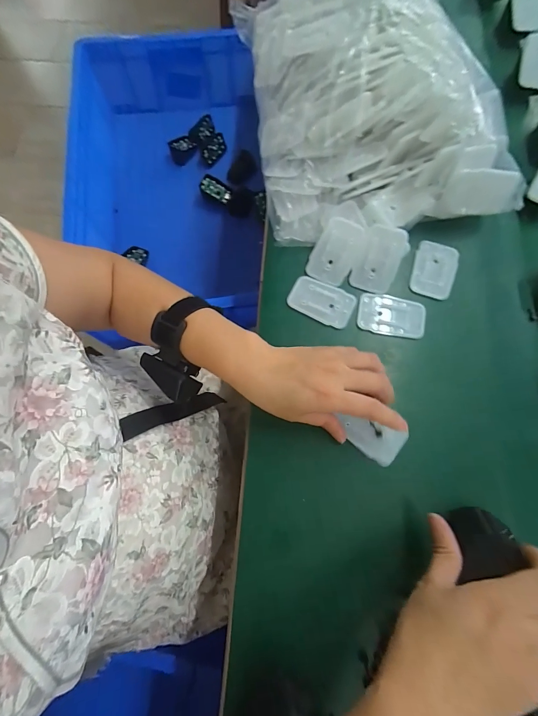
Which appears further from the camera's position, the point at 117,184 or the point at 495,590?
the point at 117,184

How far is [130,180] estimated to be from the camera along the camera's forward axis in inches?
29.49

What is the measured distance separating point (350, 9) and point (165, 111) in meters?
0.569

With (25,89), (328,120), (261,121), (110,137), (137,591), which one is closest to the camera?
(137,591)

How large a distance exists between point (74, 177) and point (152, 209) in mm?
185

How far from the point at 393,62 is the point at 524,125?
247 mm

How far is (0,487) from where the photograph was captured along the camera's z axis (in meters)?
0.156

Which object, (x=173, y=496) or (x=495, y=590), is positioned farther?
(x=173, y=496)

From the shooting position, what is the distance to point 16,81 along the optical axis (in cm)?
129.9

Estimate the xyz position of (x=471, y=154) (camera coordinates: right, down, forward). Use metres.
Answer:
(0.197, -0.198, 0.300)

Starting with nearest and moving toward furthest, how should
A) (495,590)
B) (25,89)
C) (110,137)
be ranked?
(495,590)
(110,137)
(25,89)

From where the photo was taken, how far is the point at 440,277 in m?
0.341

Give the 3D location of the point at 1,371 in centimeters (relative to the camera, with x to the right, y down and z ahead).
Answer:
(-14.4, 0.7, 16.6)

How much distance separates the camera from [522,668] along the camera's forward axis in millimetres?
178

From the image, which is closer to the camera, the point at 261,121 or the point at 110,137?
the point at 261,121

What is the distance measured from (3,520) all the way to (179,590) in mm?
228

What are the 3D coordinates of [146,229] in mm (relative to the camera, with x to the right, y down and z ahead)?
(-323, -340, 813)

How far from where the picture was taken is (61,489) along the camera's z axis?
0.652ft

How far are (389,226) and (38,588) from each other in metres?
0.408

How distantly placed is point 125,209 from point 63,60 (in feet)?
3.823

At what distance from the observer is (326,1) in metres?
0.334

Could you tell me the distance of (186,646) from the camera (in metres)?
0.397

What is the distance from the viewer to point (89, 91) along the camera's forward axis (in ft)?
2.161
